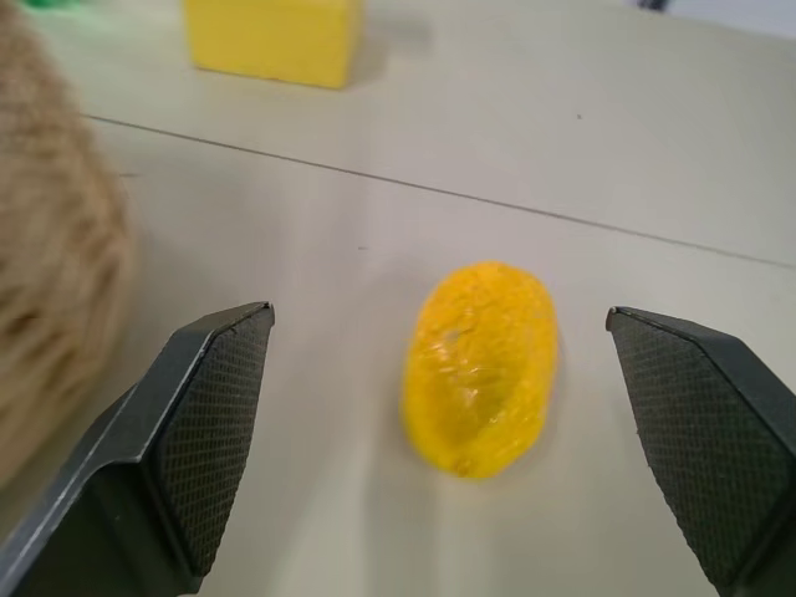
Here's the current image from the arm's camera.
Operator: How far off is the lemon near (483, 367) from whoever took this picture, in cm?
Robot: Roughly 13.9 centimetres.
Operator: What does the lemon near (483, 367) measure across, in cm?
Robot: Roughly 4.6 centimetres.
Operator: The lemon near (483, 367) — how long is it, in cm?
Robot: Roughly 7.0 centimetres.
